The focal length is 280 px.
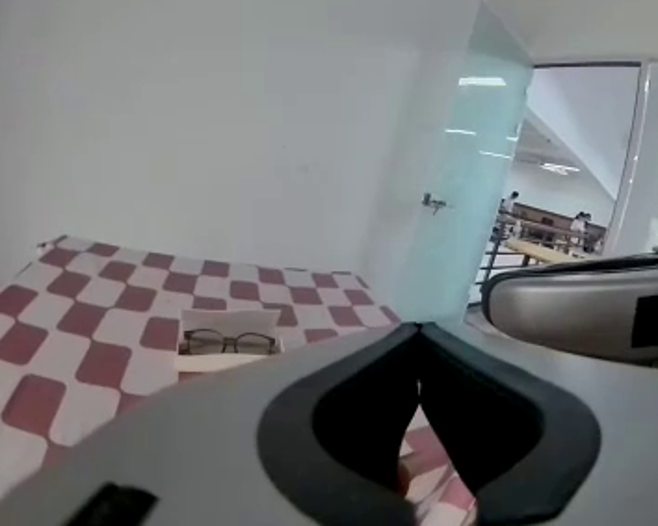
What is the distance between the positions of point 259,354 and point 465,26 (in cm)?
197.1

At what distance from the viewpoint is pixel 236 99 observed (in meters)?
1.05

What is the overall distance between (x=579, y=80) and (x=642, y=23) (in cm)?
75.1

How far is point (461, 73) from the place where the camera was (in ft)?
4.28

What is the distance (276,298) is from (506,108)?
201.6 cm

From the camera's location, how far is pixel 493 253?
264.1cm

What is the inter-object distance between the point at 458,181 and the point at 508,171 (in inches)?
24.50

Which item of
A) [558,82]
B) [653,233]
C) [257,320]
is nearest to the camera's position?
[257,320]

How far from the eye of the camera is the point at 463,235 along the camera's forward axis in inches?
72.78

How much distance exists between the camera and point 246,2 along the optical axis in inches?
34.12

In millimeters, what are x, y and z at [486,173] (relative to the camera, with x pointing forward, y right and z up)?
(1712, 1105, 608)

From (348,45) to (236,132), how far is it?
2.181 ft

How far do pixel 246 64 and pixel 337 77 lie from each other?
421 millimetres

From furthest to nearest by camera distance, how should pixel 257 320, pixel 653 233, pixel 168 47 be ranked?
pixel 653 233 → pixel 168 47 → pixel 257 320

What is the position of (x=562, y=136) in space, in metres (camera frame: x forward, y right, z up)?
(1.908, 2.240, 1.149)

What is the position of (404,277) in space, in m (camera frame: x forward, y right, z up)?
(1.751, 0.462, -0.104)

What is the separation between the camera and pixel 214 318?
0.48 metres

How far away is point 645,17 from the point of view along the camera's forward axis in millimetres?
589

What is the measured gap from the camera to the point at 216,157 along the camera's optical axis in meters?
1.14

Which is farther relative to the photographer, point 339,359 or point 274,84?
point 274,84

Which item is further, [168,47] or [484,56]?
[484,56]

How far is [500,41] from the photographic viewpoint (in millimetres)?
1287

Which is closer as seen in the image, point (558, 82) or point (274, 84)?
point (274, 84)
